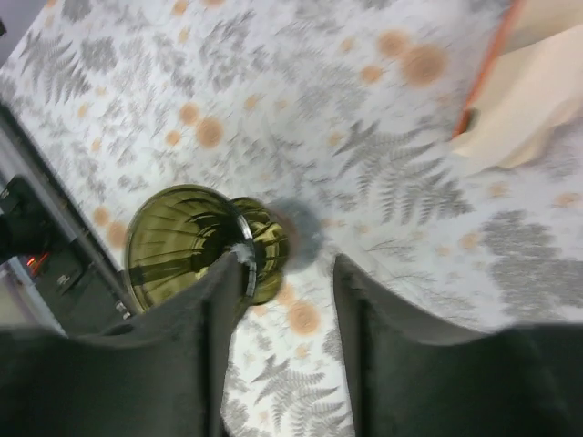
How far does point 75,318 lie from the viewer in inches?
20.92

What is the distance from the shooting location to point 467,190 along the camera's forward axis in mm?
371

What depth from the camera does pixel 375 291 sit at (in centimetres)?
10.1

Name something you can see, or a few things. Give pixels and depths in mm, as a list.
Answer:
- orange-and-cream wedge pack [536, 90]: 275 mm
- dripper [187, 241]: 289 mm

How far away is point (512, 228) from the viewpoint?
359 millimetres

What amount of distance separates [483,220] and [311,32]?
0.29 meters

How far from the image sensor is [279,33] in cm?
42.9

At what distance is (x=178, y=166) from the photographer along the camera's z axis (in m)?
0.48

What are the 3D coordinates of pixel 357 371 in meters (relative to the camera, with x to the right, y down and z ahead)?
(0.019, 0.044, 0.103)

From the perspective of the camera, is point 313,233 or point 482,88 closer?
point 482,88

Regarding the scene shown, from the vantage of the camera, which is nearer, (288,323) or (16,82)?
(288,323)

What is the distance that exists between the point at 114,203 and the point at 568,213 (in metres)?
0.55

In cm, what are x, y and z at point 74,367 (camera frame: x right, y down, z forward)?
(-2.6, 1.8, 4.2)

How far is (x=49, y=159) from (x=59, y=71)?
0.441 feet

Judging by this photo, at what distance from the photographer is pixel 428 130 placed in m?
0.38

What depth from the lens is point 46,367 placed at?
0.04 m

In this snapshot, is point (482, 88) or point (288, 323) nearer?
point (482, 88)

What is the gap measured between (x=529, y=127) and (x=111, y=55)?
0.53 metres
